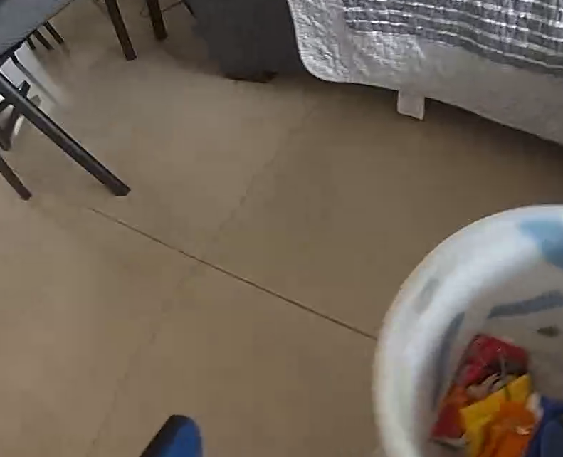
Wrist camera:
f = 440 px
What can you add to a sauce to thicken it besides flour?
Cornstarch mixed with cold water

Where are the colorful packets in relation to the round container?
The colorful packets are inside the round container.

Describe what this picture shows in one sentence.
A view down at a tan floor shows a round white and blue container holding colorful packets, with dark furniture legs at the upper left and a grey and white cover hanging down at the upper right.

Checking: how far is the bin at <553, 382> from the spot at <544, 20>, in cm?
39.2cm

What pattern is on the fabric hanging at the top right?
Grey and white stripes

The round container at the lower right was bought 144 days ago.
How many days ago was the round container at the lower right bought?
It was bought 144 days ago.

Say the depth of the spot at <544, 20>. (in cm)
39.2cm

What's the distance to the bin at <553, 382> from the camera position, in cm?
25.9cm

